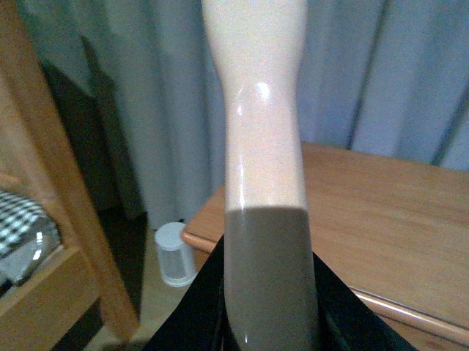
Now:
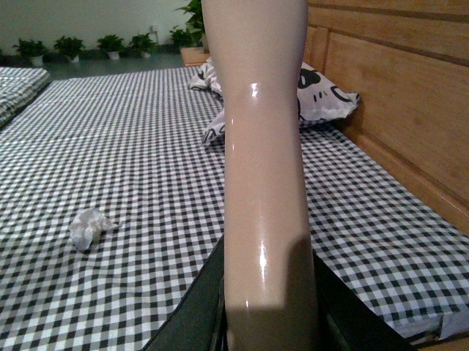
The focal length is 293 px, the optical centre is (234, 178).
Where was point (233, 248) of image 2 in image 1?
moved
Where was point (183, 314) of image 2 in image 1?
on the gripper
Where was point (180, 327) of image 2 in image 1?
on the gripper
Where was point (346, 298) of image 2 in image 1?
on the gripper
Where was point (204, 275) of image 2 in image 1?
on the gripper
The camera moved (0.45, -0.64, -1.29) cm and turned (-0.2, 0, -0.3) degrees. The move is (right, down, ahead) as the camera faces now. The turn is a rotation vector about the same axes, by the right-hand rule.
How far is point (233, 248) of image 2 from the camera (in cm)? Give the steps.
Same point in image 1: it moved, so can't triangulate
Depth by eye ≈ 7.6 cm
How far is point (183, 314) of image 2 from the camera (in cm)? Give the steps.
Same point in image 1: it moves with the camera, so can't triangulate
Depth by eye ≈ 6.5 cm
